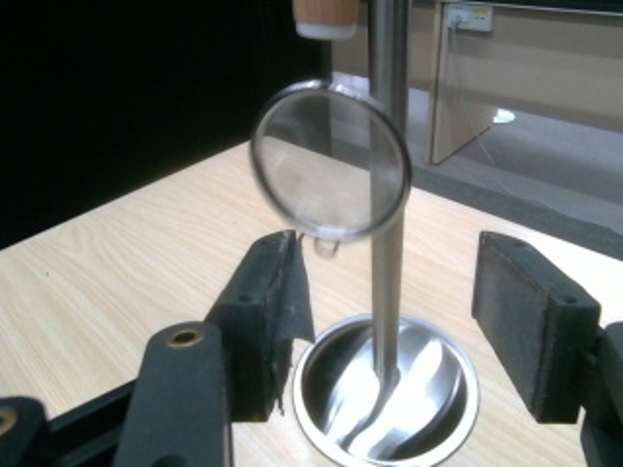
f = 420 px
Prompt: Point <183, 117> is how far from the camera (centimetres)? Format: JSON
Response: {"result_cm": 117.8}

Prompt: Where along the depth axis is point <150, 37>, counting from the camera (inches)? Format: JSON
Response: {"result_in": 40.9}

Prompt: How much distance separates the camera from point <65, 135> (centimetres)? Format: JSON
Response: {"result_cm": 96.4}

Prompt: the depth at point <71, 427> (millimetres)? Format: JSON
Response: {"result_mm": 61}

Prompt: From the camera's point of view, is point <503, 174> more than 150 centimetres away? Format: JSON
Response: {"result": true}

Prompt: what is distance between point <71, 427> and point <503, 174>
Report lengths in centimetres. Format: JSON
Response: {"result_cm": 213.4}

